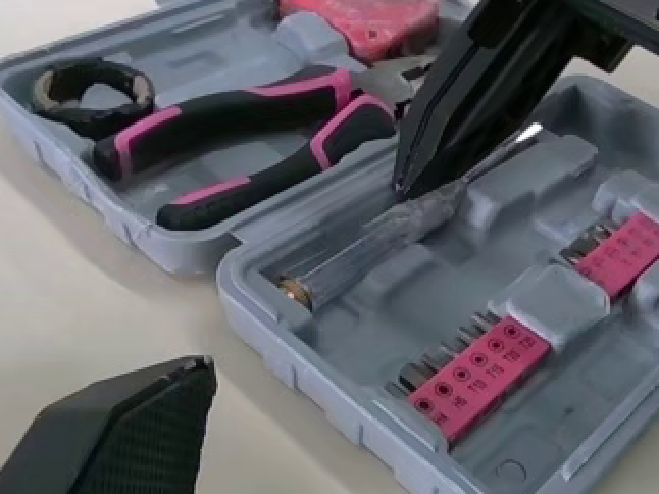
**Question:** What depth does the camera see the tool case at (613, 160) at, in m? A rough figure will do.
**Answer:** The tool case at (613, 160) sits about 0.32 metres away.

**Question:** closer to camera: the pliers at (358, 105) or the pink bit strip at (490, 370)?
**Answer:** The pink bit strip is closer to the camera.

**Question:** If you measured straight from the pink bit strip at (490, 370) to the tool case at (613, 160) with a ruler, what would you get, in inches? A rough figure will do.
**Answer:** About 6 inches.

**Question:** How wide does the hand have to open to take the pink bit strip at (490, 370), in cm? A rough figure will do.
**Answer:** Somewhere near 2 centimetres.

